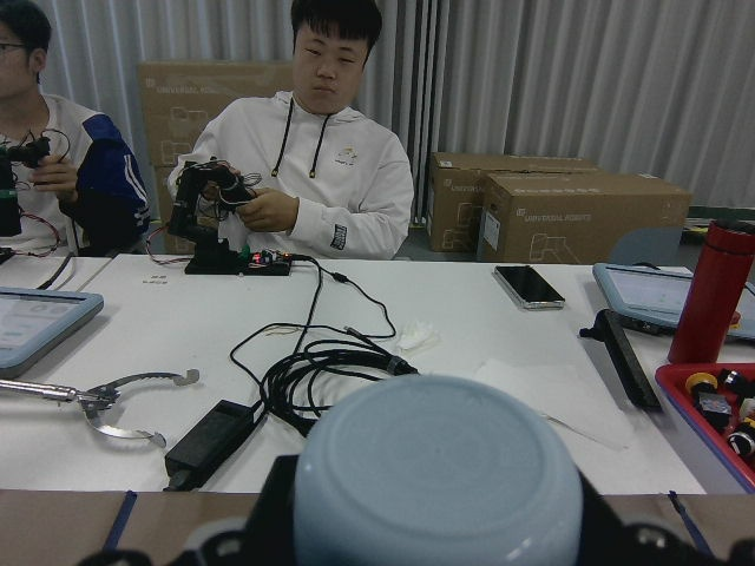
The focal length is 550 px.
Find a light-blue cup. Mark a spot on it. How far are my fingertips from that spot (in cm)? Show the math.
Where the fingertips would meet: pixel (420, 480), depth ≈ 16.0 cm
Light-blue cup: pixel (428, 471), depth ≈ 10.9 cm
Ahead = object depth - fingertip depth = 10.9 - 16.0 = -5.1 cm
Right of the fingertips ≈ -0.2 cm
Down from the fingertips ≈ -2.0 cm
Total distance = √(ahead² + right² + down²) = √((-5.1)² + (-0.2)² + (-2.0)²) = 5.5 cm
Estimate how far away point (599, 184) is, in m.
2.710
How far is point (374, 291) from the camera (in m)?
1.008
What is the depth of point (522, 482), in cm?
10.6
